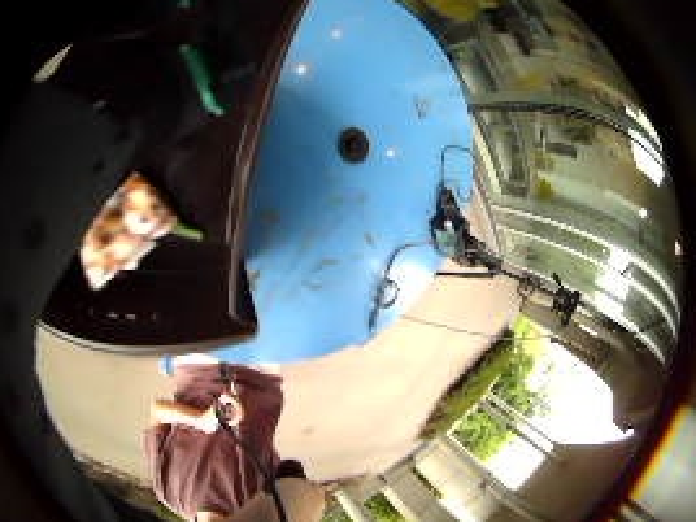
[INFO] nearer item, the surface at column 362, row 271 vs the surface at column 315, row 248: surface at column 315, row 248
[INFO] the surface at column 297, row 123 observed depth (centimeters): 28.0
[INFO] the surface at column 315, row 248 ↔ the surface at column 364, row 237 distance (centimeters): 12.0
